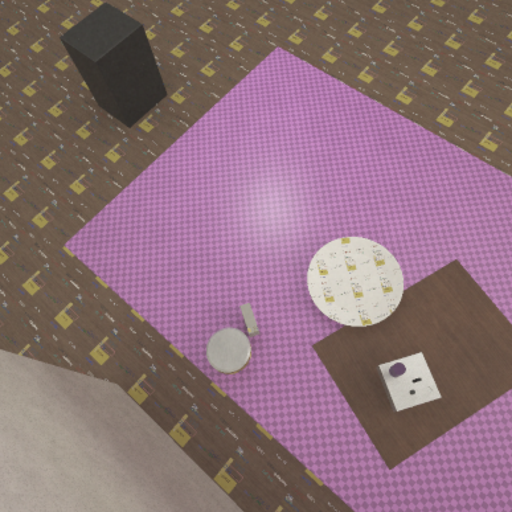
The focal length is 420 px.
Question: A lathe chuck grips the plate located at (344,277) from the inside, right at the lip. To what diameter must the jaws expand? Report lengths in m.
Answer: 0.19 m

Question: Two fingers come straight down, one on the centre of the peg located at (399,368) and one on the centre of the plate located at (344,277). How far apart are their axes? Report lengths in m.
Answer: 0.19 m

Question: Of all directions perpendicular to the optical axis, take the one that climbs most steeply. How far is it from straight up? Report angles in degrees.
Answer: 67°

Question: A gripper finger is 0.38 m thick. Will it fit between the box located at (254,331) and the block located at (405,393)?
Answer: no

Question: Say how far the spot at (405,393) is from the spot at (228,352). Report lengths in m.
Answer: 0.33 m

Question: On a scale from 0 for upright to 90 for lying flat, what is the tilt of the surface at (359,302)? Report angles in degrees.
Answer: 90°

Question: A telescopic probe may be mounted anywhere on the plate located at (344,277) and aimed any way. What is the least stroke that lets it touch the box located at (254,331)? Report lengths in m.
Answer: 0.12 m

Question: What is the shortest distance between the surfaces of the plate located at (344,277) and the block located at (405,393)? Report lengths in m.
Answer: 0.08 m

